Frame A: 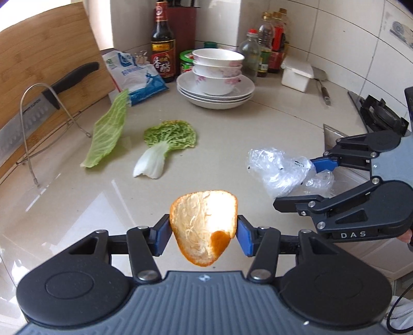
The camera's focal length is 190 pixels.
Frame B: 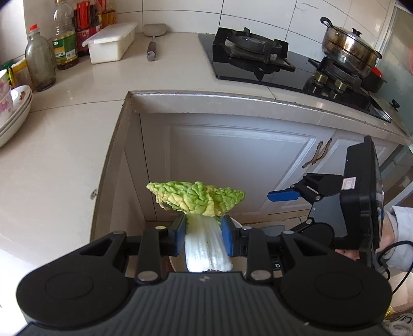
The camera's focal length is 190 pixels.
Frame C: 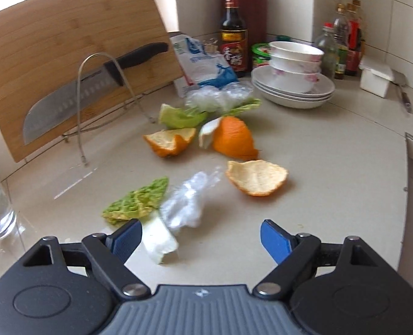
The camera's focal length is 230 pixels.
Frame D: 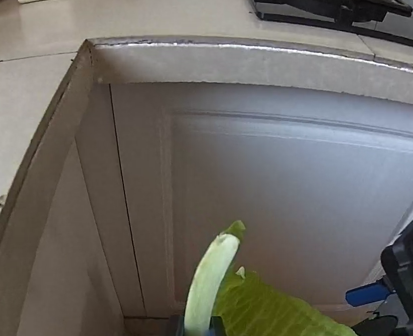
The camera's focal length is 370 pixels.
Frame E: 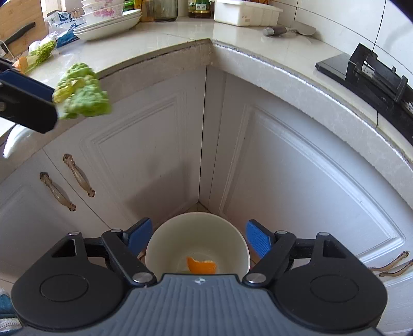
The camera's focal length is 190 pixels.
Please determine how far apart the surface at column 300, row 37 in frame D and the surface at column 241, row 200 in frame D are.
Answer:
28.6 centimetres
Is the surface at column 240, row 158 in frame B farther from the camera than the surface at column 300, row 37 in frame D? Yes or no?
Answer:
yes
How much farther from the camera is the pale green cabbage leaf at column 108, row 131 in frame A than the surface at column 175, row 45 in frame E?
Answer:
6.5 centimetres
